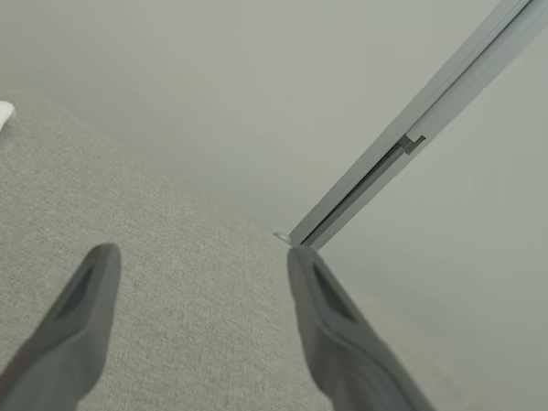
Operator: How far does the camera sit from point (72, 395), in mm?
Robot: 70mm.
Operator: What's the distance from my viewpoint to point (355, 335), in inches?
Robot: 3.1in.
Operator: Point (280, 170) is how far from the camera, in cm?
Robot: 74.8cm.
